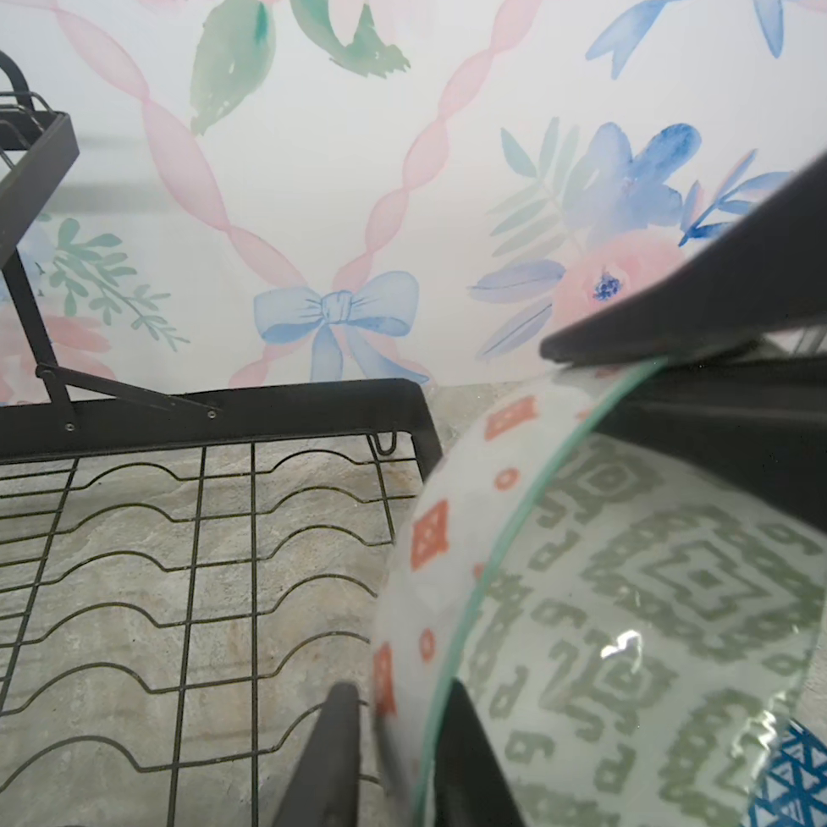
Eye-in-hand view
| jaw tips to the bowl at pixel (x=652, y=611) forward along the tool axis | 36 millimetres |
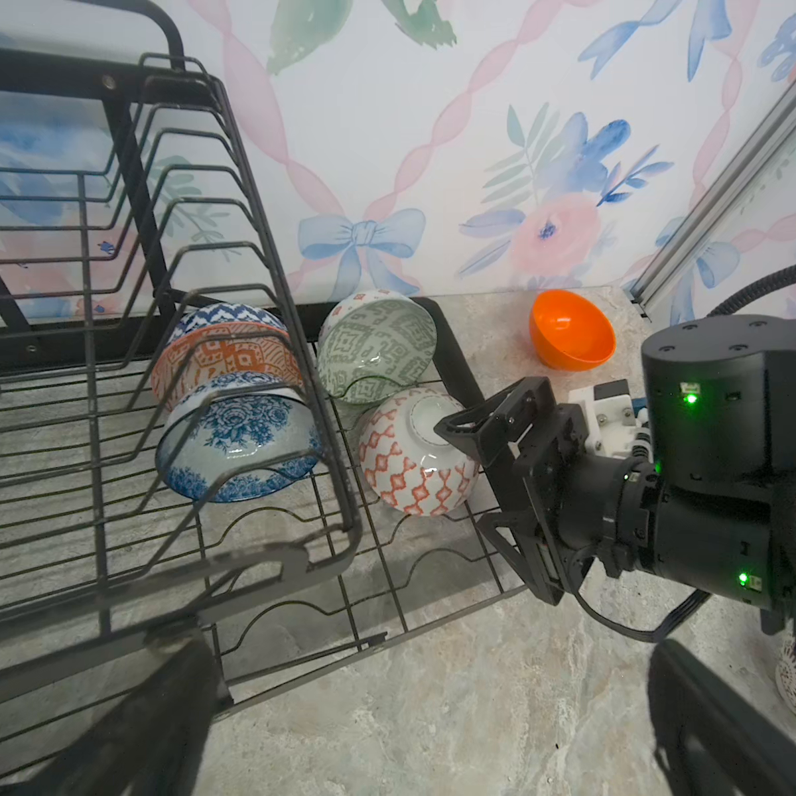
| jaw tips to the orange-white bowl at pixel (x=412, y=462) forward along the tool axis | 249 millimetres |
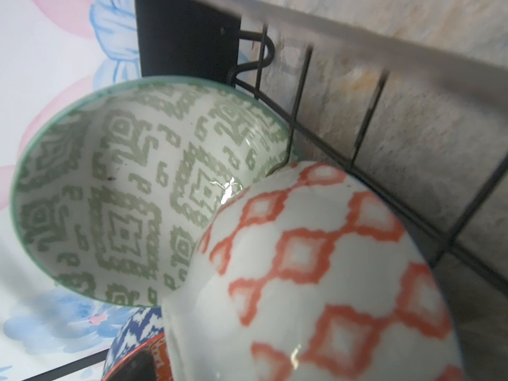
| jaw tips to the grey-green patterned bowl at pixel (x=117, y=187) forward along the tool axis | 61 millimetres |
